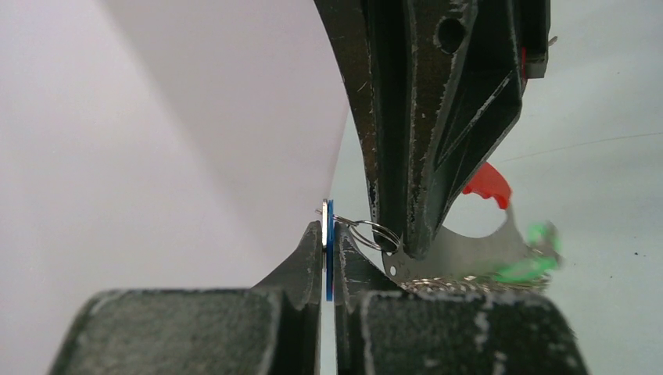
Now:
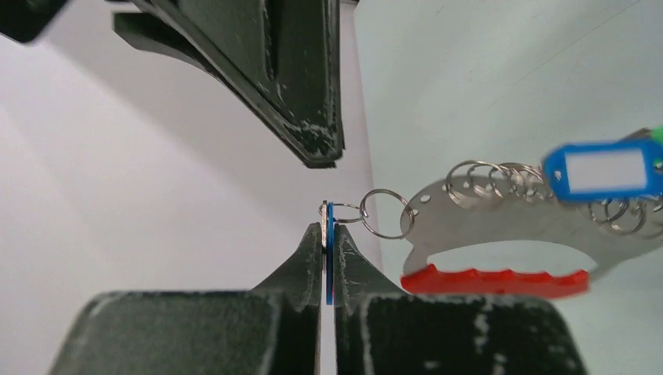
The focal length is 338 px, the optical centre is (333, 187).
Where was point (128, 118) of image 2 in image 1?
[107, 37]
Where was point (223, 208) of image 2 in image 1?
[174, 170]
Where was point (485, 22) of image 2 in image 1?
hidden
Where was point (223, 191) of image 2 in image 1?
[180, 153]
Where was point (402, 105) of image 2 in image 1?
hidden
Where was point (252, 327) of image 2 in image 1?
on the gripper
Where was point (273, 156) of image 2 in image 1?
[244, 139]
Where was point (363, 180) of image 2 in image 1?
[320, 195]
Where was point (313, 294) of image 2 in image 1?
on the gripper
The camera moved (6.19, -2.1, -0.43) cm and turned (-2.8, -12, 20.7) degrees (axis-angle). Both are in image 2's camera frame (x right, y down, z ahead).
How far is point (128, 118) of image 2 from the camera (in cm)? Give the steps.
Same point in image 1: (107, 37)
Lens distortion: small
Corrected for the turn = (107, 37) rotated by (2.8, 12, -20.7) degrees = (159, 106)
Disparity in x = 159 − 128 = 31 px
Pixels from centre = 159 − 333 = -174 px
Depth = (focal length × move right − pixels from centre × move ahead) / disparity = (338 × 6.19 − (-174) × (-0.43)) / 31 = (2092.22 − 74.82) / 31 = 2017.4 / 31 = 65.1 cm
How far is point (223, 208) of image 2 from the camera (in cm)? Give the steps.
Same point in image 1: (174, 170)
Lens distortion: small
Corrected for the turn = (174, 170) rotated by (2.8, 12, -20.7) degrees = (253, 197)
Disparity in x = 253 − 223 = 30 px
Pixels from centre = 253 − 333 = -80 px
Depth = (focal length × move right − pixels from centre × move ahead) / disparity = (338 × 6.19 − (-80) × (-0.43)) / 30 = (2092.22 − 34.4) / 30 = 2057.82 / 30 = 68.6 cm
